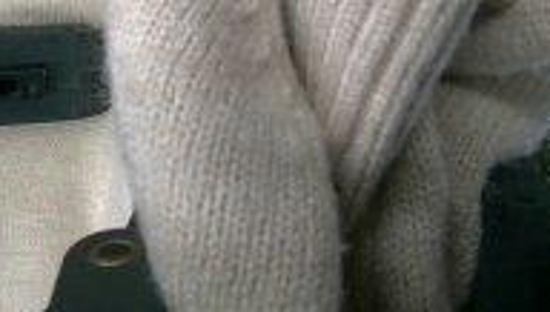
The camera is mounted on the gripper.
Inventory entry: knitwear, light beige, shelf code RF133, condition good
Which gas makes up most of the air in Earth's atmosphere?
Nitrogen
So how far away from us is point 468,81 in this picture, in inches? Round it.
3 in
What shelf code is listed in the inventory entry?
RF133
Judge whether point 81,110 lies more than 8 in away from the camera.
No
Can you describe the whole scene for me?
A light beige or grey knitted garment fills most of the view, bunched up with folds and a ribbed section. Behind it is a pale woven surface, with dark pieces at the left, bottom and right. One of the dark pieces has a brass-coloured metal ring set into it.
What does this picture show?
It shows a close-up of a pale knitted garment lying in folds against a light woven surface with dark parts around it.
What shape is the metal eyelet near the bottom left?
A round ring
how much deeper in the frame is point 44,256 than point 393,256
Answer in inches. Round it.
4 in
